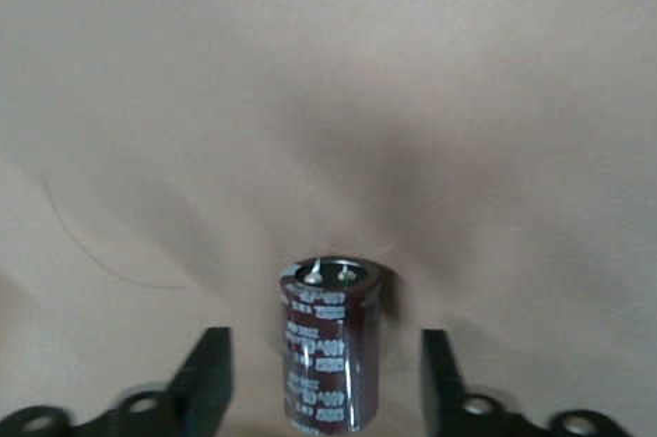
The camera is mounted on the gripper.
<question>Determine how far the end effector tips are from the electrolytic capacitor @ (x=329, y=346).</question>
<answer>1.8 cm</answer>
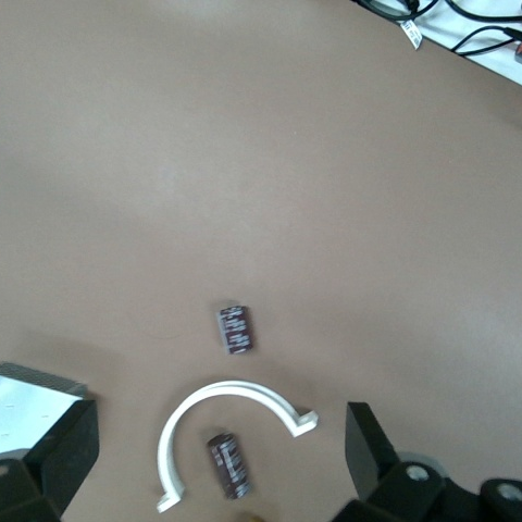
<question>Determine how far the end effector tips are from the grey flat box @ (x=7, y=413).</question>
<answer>40.2 cm</answer>
